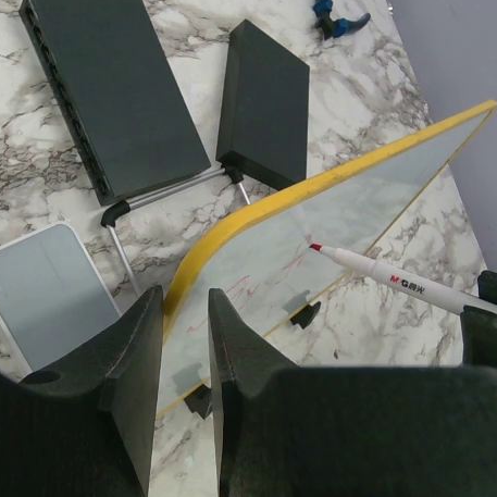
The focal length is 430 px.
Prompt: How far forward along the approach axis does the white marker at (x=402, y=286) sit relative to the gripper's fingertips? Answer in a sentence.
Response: Depth-wise, along the approach, the white marker at (x=402, y=286) lies in front of the fingers by 2.6 cm.

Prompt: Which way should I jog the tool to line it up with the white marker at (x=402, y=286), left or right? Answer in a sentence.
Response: To line up with the white marker at (x=402, y=286), the gripper must shift right.

